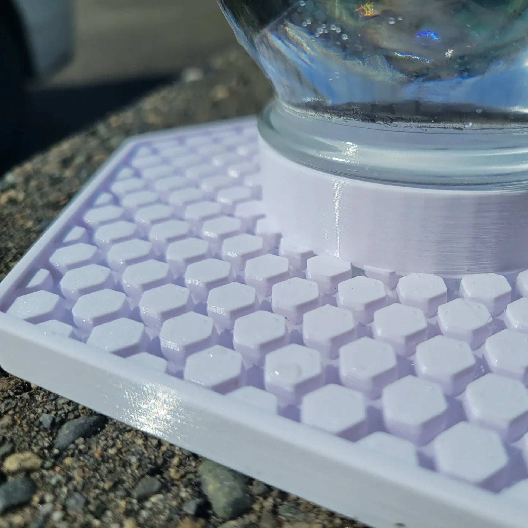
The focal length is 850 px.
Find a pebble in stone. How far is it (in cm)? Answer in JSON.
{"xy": [224, 489], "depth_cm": 11.8}
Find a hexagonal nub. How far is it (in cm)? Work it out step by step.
Location: (472, 455)
Opposite edges: (436, 438), (507, 473)
Size in the image = sqrt((507 - 436)^2 + (473 - 438)^2) = 79 px
Real size: about 1.0 cm
Distance = focal length * real size / size in the image = 850 * 1.0 / 79 = 10.8 cm
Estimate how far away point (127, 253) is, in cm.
15.1
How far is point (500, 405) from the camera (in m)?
0.115
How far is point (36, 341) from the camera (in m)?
0.127
